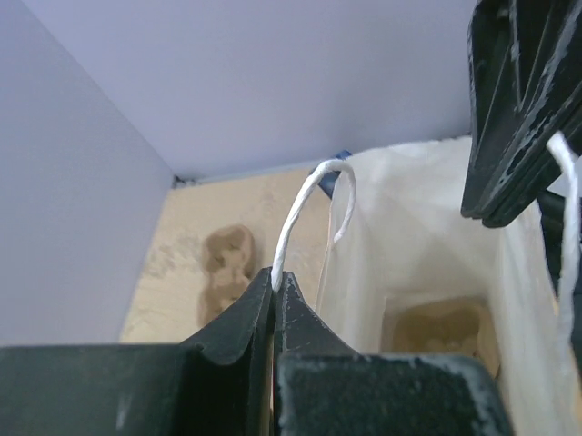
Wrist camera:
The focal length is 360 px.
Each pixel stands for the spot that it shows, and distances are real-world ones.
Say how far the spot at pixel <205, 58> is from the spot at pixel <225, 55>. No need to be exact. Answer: ~4 centimeters
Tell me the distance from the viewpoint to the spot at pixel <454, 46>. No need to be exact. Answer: ~61 centimeters
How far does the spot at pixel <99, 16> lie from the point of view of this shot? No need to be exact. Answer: ~62 centimeters
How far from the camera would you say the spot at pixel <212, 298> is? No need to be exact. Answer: ~64 centimeters
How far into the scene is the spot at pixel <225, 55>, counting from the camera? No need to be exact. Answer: ~66 centimeters
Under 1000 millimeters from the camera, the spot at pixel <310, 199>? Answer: Yes
